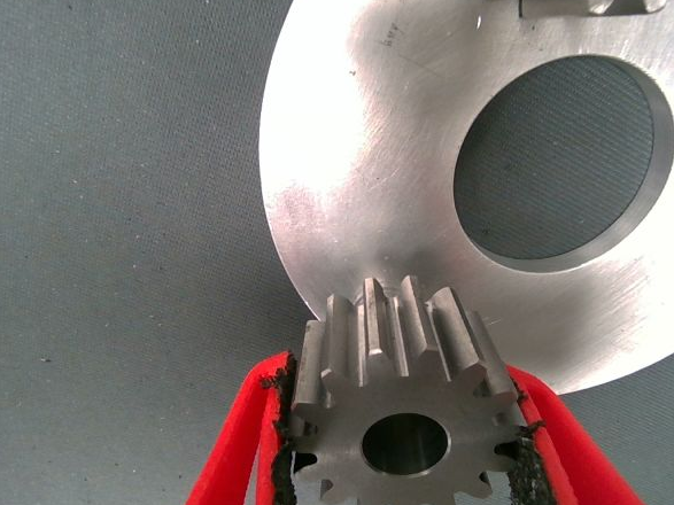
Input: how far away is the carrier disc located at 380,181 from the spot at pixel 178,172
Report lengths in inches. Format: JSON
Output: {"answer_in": 1.8}
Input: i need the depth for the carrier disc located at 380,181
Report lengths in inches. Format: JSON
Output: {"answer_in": 3.9}
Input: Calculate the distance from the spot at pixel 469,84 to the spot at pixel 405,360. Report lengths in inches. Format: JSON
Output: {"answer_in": 2.2}
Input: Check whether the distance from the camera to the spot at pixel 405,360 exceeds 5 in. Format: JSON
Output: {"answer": false}
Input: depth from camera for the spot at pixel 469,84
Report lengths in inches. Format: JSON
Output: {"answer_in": 3.5}
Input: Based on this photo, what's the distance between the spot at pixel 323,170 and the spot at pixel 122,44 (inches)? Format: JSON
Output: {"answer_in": 1.9}
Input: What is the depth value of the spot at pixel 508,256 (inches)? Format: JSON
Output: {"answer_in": 4.4}
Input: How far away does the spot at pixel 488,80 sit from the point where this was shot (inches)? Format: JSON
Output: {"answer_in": 3.5}
